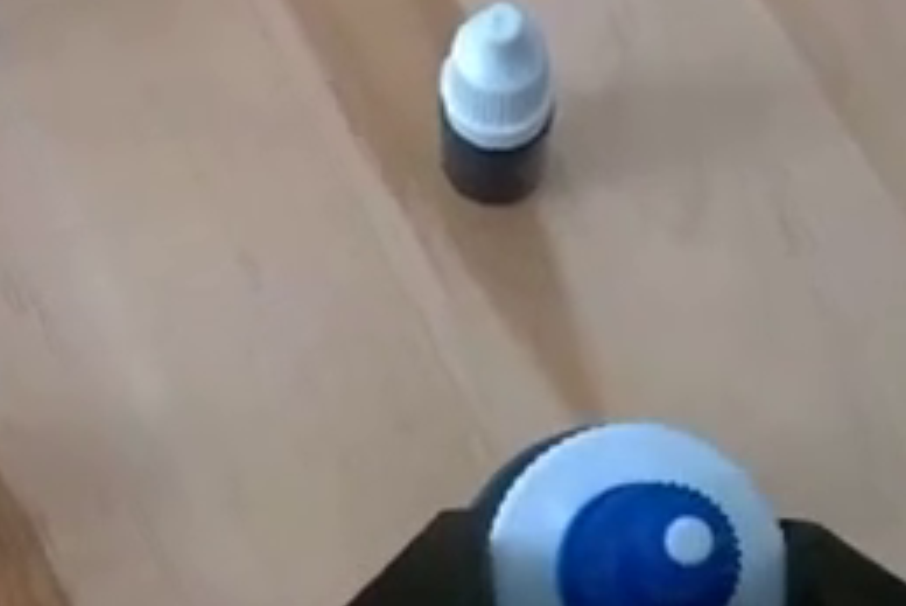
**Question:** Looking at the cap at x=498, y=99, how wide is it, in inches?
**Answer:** Roughly 0.6 in.

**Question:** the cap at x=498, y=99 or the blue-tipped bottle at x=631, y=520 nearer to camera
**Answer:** The blue-tipped bottle.

